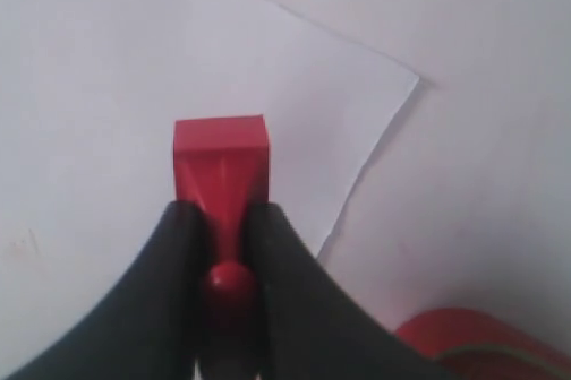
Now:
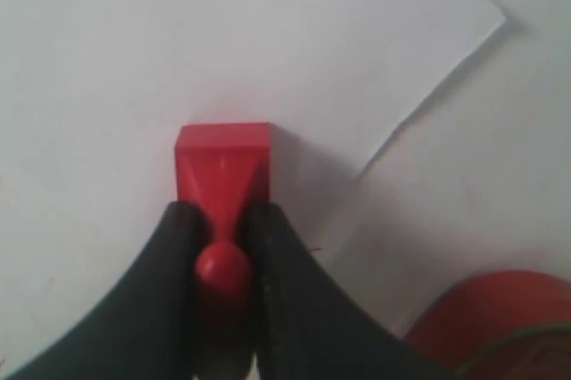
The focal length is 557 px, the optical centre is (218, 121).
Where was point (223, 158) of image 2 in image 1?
moved
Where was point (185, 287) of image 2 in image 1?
on the gripper
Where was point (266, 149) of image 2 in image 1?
moved
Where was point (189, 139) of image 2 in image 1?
moved
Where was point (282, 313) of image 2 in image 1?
on the gripper
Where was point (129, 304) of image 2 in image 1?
on the gripper
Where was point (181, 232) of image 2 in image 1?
on the gripper
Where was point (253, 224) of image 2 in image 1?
on the gripper
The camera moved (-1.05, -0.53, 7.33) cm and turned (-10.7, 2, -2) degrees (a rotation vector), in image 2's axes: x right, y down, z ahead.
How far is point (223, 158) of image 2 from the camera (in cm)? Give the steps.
In image 1: it moved, so can't triangulate
Depth ~ 10.5 cm
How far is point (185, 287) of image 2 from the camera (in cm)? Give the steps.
In image 1: it moves with the camera, so can't triangulate
Depth ~ 9.3 cm
